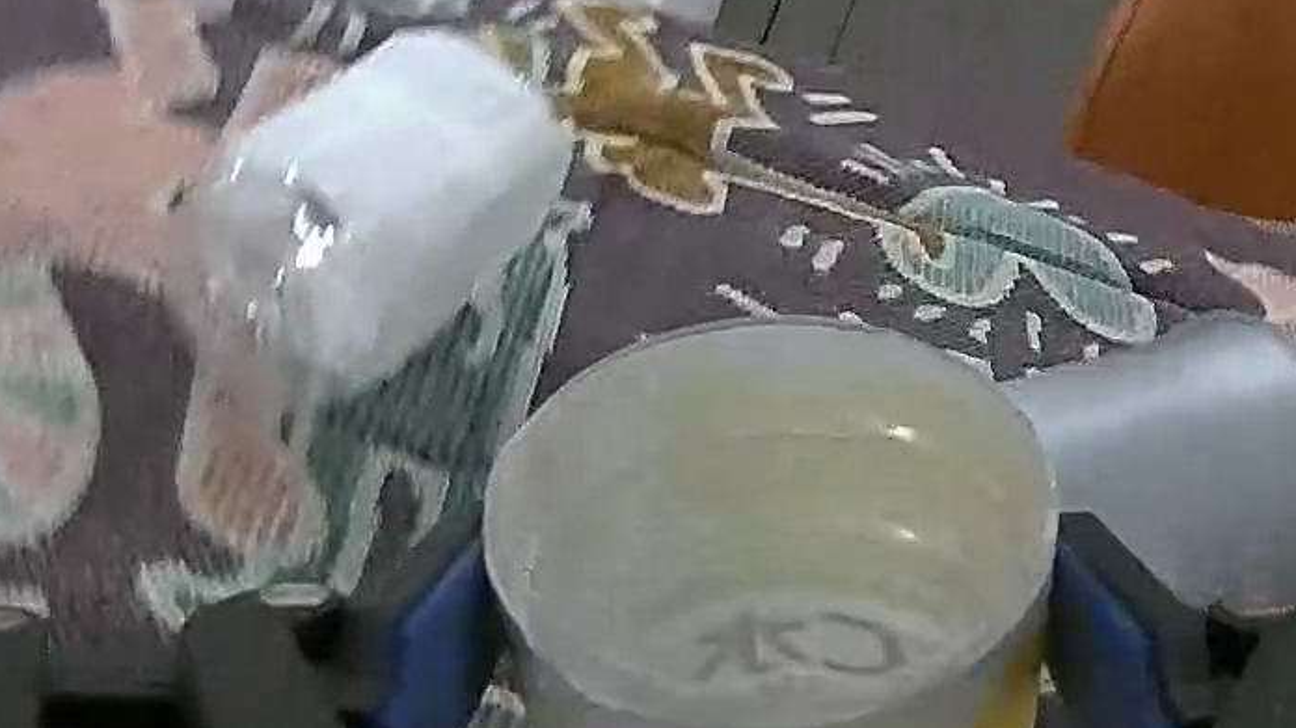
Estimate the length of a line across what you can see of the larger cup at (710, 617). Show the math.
Actual size ≈ 4.9 cm
Endpoints: (509, 617), (1041, 617)
Size in pixels = 1041 - 509 = 532 px
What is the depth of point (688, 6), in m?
1.872
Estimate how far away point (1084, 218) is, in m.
0.592
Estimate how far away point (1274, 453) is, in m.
0.322
